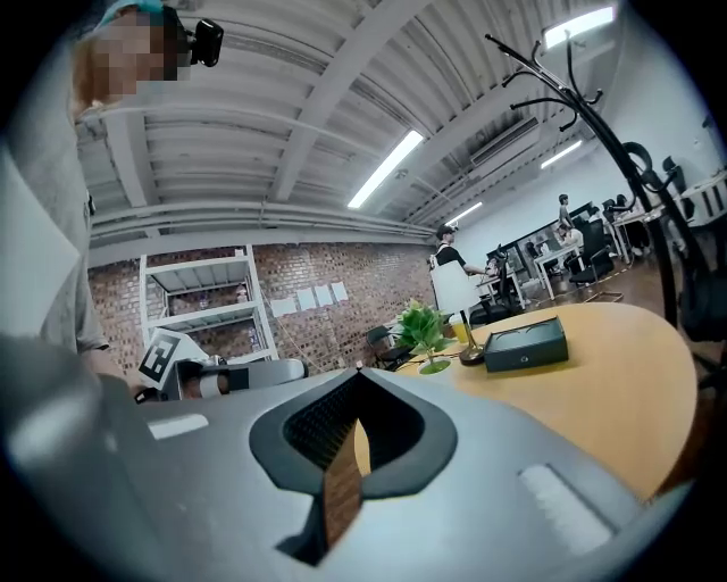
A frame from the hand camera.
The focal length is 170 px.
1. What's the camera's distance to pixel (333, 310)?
245 cm.
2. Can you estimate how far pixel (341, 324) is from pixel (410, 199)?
293 cm.
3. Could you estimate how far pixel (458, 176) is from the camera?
282 cm.
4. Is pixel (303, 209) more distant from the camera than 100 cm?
Yes.
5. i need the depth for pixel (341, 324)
246 cm.
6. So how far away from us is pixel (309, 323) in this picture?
219 cm.
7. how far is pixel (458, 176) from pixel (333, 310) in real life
346 cm.
